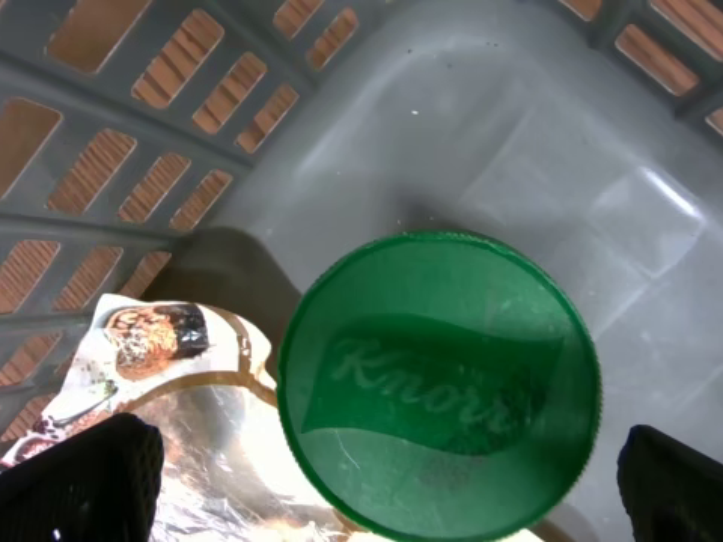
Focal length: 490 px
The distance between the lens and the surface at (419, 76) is 176 millimeters.
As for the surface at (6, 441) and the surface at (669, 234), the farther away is the surface at (6, 441).
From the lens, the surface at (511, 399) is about 89 millimeters away.
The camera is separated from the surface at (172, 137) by 148 millimeters.
